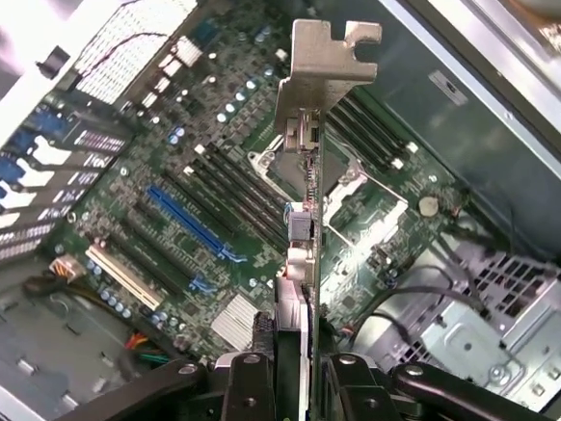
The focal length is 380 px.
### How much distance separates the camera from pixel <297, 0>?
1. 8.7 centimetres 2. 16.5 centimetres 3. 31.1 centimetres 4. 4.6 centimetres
3

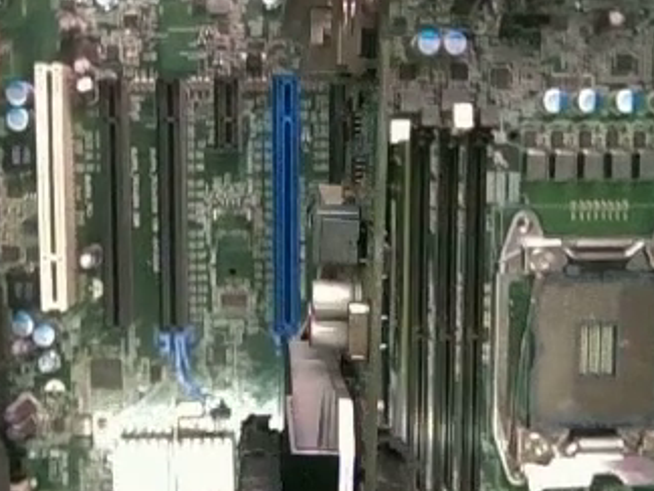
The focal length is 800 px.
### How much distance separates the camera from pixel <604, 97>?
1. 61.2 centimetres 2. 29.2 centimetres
2

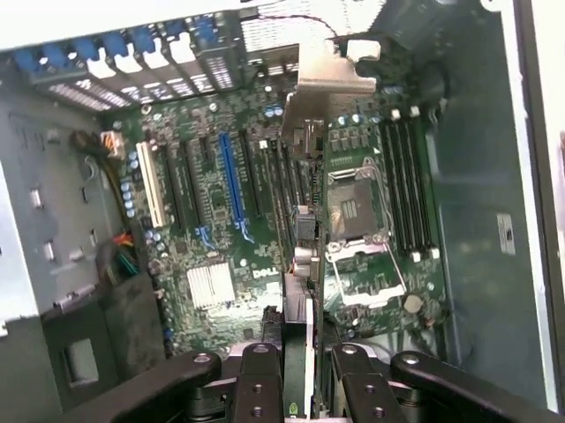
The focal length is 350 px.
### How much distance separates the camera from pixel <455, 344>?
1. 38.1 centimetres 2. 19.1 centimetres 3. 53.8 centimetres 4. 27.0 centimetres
1

